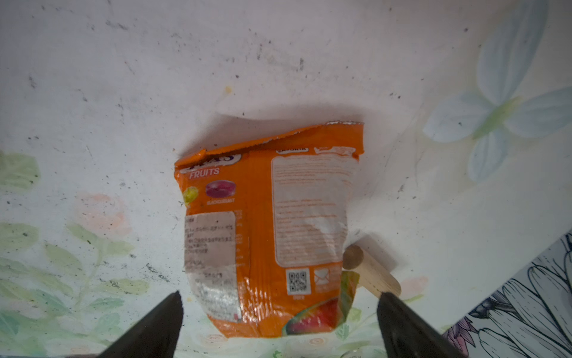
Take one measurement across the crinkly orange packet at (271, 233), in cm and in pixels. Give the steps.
Real span ≈ 8.9 cm
Edges: (184, 243), (346, 225)
Span in pixels = sqrt((346 - 184)^2 + (243 - 225)^2) = 163 px
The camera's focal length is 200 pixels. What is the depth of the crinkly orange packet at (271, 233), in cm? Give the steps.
Depth = focal length * real span / span in pixels = 200 * 8.9 / 163 = 10.9 cm
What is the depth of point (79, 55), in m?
0.112
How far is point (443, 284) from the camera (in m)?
0.247
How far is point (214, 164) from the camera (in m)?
0.127
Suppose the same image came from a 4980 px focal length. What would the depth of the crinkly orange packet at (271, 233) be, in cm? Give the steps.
Depth = focal length * real span / span in pixels = 4980 * 8.9 / 163 = 271.9 cm
